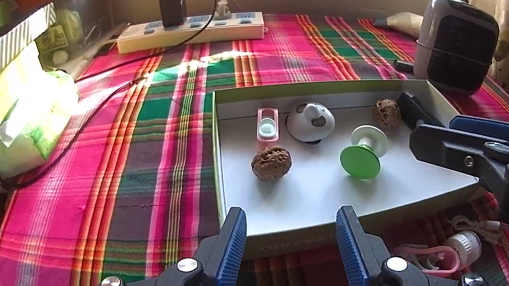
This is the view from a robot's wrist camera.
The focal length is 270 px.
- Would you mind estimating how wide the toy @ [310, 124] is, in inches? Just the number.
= 1.5
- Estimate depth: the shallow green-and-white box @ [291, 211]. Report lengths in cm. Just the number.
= 18.8
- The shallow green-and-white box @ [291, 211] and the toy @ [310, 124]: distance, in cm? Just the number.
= 8.1
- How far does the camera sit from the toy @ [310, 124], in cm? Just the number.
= 23.1
